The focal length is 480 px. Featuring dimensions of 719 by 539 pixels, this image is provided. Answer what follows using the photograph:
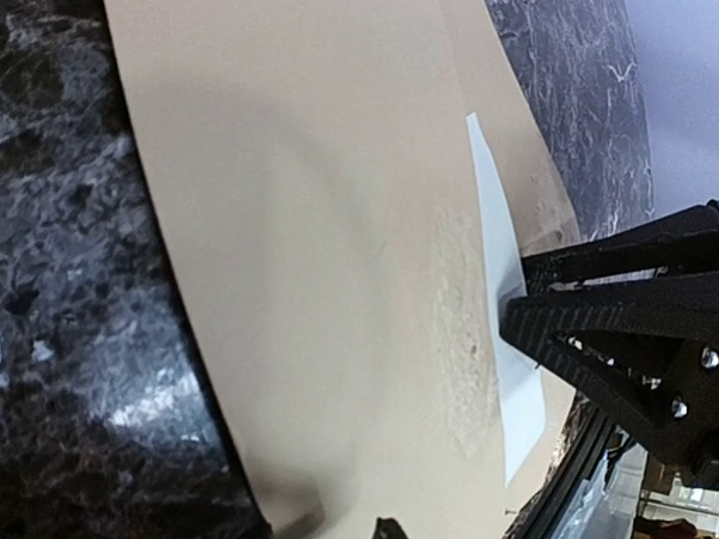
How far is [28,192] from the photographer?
0.186 ft

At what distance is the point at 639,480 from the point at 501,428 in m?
0.668

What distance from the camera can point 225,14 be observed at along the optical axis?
0.078m

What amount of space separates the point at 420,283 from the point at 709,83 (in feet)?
1.954

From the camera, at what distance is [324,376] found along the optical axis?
0.324ft

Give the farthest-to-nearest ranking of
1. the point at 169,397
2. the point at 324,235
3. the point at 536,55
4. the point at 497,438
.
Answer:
1. the point at 536,55
2. the point at 497,438
3. the point at 324,235
4. the point at 169,397

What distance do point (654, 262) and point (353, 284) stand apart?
0.339 feet

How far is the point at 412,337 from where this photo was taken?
0.120 meters

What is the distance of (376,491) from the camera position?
113 mm

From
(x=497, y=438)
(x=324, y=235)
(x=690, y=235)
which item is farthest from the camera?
(x=497, y=438)

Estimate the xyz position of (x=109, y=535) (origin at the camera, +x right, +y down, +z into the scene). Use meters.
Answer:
(-0.042, 0.045, 0.066)

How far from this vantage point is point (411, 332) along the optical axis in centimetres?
12.0

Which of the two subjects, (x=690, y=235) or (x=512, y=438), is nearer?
(x=690, y=235)

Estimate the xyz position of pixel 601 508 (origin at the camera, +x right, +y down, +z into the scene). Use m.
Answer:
(0.234, 0.222, 0.381)

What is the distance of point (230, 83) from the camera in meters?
0.080

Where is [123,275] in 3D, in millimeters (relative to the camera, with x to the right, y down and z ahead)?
(-37, 1, 69)

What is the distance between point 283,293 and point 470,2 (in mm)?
124

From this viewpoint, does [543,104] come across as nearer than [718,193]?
Yes

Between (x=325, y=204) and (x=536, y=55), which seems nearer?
(x=325, y=204)

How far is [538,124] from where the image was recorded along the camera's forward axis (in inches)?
7.70

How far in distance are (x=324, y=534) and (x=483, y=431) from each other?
7.1 cm

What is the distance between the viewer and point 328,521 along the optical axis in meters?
0.102
